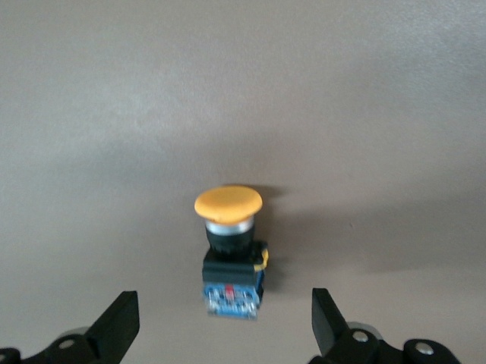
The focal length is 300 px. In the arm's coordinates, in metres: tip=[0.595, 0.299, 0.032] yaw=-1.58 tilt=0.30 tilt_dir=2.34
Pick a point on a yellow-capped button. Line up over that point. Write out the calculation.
Yellow-capped button: pixel (230, 251)
Where the gripper would land: (232, 283)
Gap right in the picture ≈ -0.001 m
Gap up in the picture ≈ 0.021 m
Picture right, in the arm's axes = (cos(yaw), sin(yaw)) = (cos(-1.58), sin(-1.58)) = (-0.009, -1.000)
Picture up, in the arm's axes = (-sin(yaw), cos(yaw)) = (1.000, -0.009)
Move = gap right · picture right + gap up · picture up = -0.001 · (-0.009, -1.000) + 0.021 · (1.000, -0.009) = (0.021, 0.001) m
Goal = tip + move = (0.595, 0.299) + (0.021, 0.001) = (0.616, 0.300) m
Length of the move = √(0.021² + 0.001²) = 0.021 m
Lined up before the move (within 0.02 m)? 0.021 ≥ 0.02, so no
